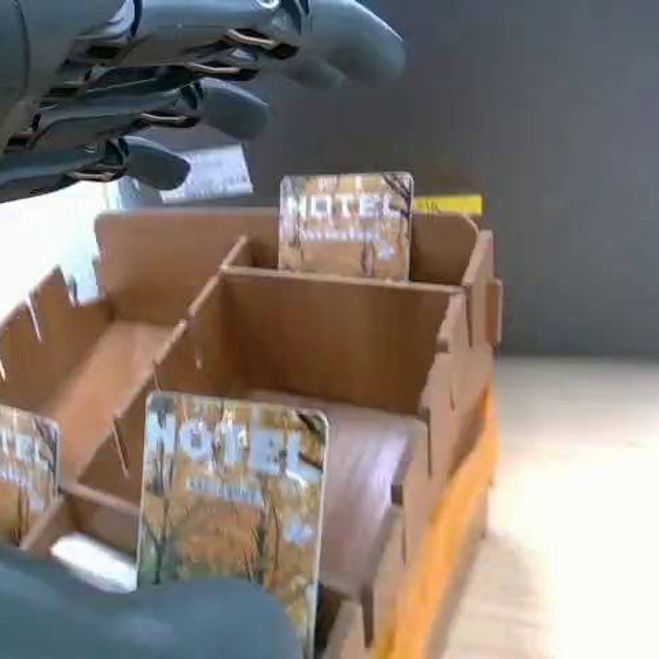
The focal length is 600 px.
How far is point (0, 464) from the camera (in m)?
0.181
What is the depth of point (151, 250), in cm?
27.0
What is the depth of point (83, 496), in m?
0.165
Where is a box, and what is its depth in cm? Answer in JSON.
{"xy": [364, 349], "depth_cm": 20.4}
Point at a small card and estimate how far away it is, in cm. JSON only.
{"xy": [345, 223], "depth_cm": 20.8}
